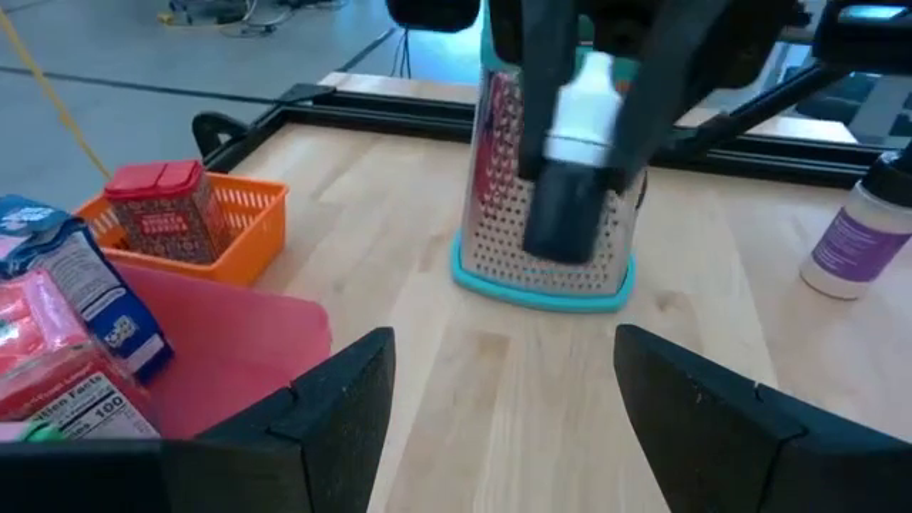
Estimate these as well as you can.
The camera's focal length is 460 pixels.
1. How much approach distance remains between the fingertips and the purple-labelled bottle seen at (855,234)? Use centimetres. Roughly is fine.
23 centimetres
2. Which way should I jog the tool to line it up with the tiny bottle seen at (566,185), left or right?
right
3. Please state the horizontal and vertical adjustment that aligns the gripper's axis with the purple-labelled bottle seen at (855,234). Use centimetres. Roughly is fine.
29 centimetres right; 4 centimetres down
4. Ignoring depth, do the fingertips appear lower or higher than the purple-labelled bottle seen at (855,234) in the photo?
lower
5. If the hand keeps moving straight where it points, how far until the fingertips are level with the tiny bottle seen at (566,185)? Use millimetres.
7 millimetres
